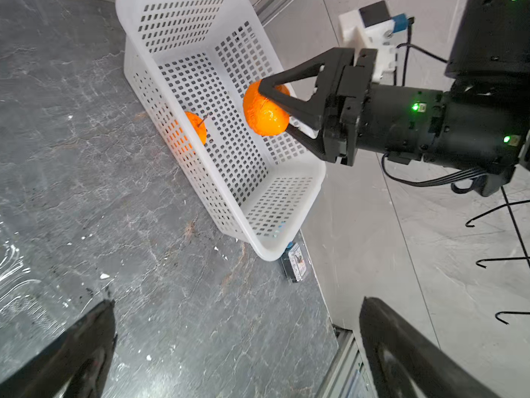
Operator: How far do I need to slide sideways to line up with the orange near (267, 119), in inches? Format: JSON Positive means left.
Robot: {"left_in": -1.1}
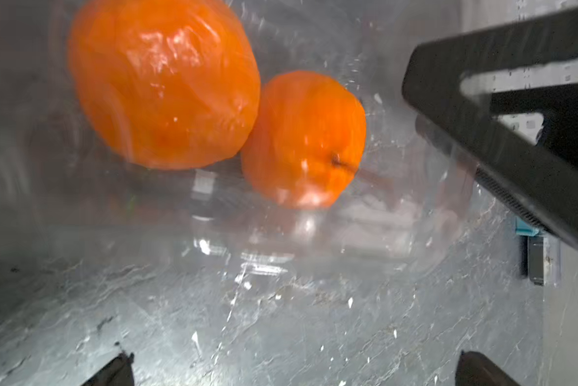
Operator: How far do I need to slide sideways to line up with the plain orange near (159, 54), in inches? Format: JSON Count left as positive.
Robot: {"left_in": 1.5}
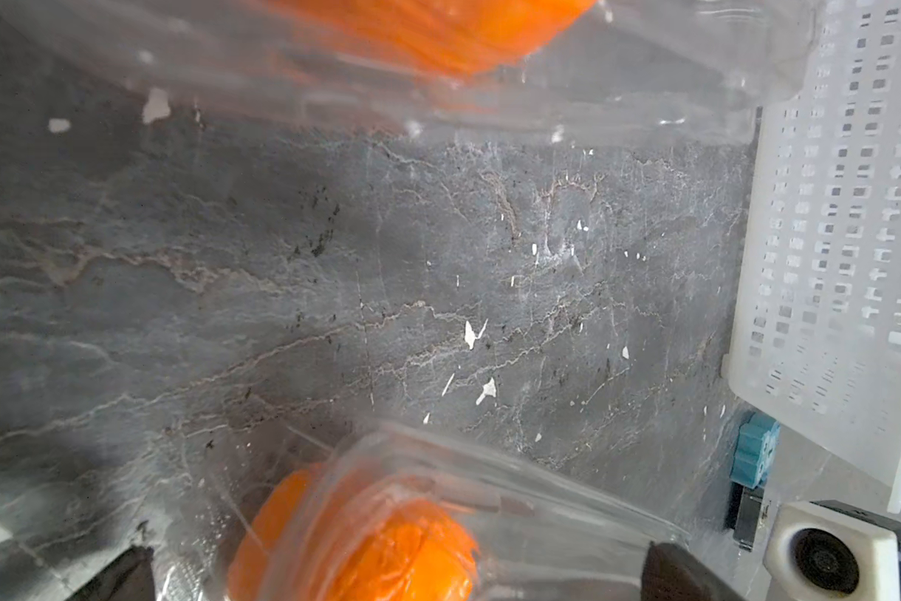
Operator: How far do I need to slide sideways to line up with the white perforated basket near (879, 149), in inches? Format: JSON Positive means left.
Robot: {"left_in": -10.1}
